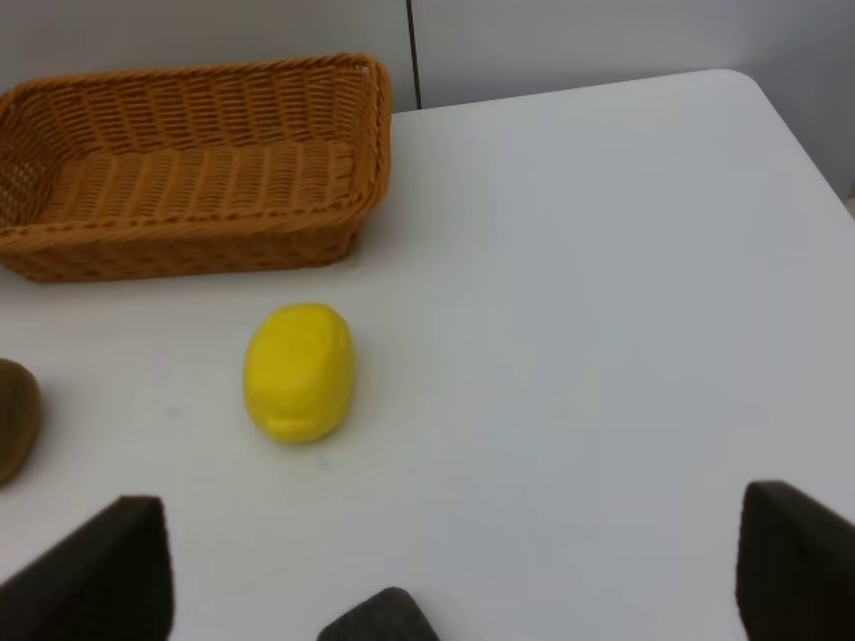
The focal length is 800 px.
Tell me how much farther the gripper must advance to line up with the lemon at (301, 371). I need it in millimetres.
280 millimetres forward.

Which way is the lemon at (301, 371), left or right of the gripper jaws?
Should be left.

